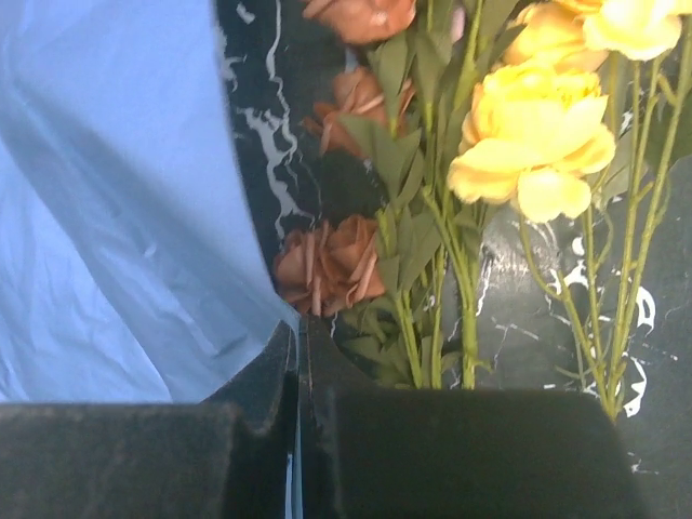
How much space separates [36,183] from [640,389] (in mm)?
384

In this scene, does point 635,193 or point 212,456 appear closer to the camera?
point 212,456

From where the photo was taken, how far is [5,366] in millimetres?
326

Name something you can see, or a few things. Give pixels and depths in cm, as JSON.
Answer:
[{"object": "flowers", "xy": [529, 162], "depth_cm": 18.6}]

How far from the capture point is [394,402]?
34mm

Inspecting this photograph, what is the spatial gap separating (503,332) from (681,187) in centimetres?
11.1

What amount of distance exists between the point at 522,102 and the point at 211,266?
187mm

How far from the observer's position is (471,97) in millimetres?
195

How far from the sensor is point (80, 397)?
0.322m

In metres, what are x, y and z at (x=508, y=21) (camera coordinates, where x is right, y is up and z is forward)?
(0.066, 0.098, 0.198)

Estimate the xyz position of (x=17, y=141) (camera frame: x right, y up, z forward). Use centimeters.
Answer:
(-20.9, 7.5, 28.0)

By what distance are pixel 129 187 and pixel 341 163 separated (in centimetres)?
12.8

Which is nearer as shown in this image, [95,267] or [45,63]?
[45,63]

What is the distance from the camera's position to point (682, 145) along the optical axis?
0.705 feet

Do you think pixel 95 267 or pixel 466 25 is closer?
pixel 466 25

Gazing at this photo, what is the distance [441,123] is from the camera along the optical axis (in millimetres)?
201

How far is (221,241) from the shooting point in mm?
268

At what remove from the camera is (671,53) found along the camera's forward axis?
212 mm
